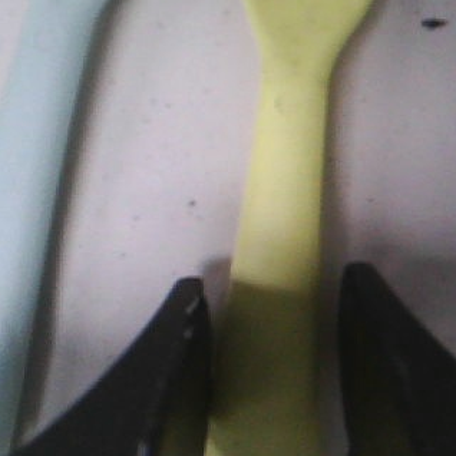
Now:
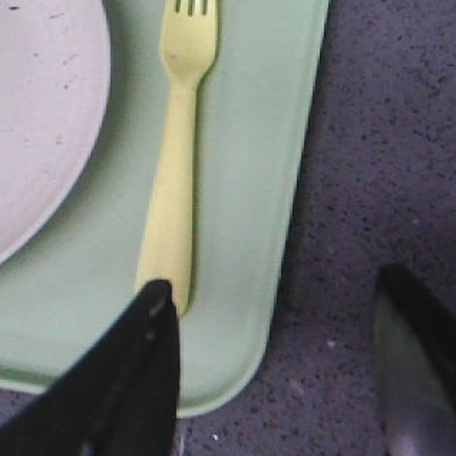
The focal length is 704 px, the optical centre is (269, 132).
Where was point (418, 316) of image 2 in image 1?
on the gripper
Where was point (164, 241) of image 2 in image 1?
out of view
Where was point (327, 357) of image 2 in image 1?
out of view
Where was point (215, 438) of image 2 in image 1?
out of view
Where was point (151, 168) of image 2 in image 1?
out of view
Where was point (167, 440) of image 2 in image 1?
on the gripper
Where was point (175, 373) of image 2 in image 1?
on the gripper
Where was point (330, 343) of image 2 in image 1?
out of view
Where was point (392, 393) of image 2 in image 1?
on the gripper
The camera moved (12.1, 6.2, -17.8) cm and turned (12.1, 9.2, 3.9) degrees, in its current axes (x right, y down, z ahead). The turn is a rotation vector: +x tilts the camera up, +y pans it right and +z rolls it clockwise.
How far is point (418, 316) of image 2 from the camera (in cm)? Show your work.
Match in image 1: it moves with the camera, so can't triangulate
Depth by eye ≈ 9.5 cm
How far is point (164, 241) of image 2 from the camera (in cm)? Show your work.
Match in image 1: out of view, so can't triangulate
Depth by eye ≈ 29.1 cm
